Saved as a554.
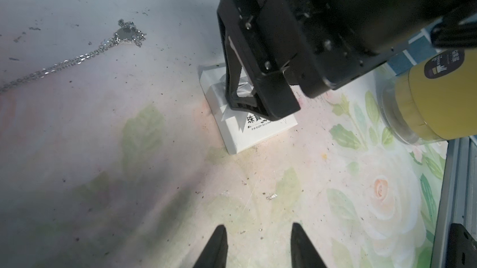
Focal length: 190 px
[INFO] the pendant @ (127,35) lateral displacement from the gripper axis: Left 0.11 m
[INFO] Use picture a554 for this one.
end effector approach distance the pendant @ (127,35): 0.11 m
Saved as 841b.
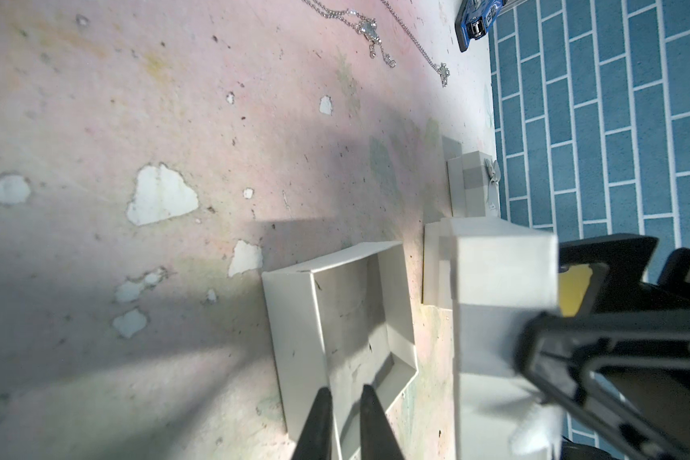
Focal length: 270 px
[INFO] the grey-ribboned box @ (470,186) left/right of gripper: Right
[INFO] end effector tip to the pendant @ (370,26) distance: 0.21 m
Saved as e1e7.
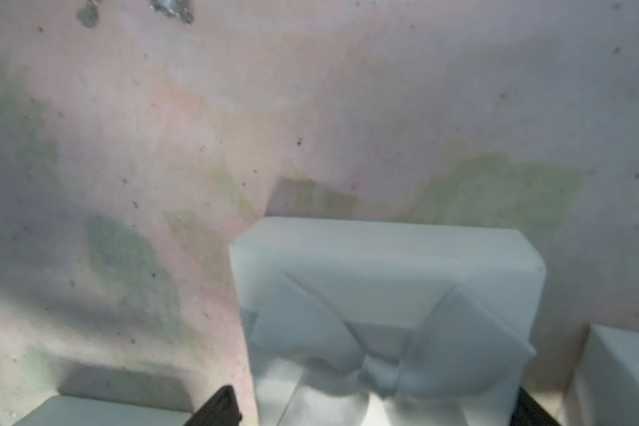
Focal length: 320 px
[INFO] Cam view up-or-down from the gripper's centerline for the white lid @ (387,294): Up
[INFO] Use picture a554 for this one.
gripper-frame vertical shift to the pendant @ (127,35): Up 0.07 m
